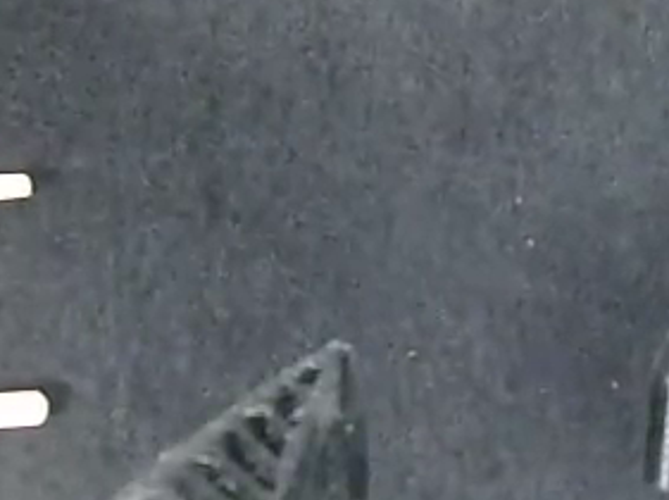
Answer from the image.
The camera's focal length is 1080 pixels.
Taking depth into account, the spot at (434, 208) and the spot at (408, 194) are 5 millimeters apart.
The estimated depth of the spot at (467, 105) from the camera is 181 millimeters.
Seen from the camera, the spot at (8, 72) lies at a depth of 191 millimeters.
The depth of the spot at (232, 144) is 185 millimeters.
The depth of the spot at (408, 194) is 181 millimeters.
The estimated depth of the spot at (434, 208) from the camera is 180 millimeters.
